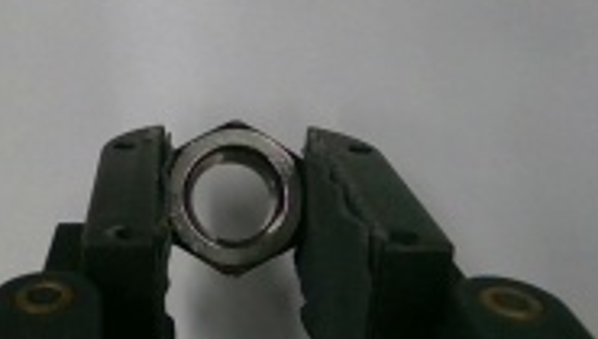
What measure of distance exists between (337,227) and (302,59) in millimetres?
58

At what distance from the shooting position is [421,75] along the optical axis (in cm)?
13.6

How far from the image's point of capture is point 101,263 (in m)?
0.071

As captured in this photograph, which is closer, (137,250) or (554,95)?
(137,250)

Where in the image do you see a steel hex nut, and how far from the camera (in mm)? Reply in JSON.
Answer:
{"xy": [234, 198], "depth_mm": 122}

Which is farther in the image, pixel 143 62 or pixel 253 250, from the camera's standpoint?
pixel 143 62

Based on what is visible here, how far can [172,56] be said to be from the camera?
13.5 centimetres

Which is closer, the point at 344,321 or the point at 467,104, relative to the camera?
the point at 344,321

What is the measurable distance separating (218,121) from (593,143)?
6.6 centimetres

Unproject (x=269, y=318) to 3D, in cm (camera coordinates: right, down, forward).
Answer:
(-0.6, 2.6, 12.6)

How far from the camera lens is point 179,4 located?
5.40 inches

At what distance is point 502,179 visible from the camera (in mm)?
133

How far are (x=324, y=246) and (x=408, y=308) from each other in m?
0.017

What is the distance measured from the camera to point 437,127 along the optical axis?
134 millimetres

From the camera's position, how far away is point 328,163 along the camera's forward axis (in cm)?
9.2

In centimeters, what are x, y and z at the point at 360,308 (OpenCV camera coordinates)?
(0.6, 1.5, 7.8)

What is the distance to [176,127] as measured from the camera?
13.2 cm

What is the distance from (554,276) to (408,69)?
4.3 cm
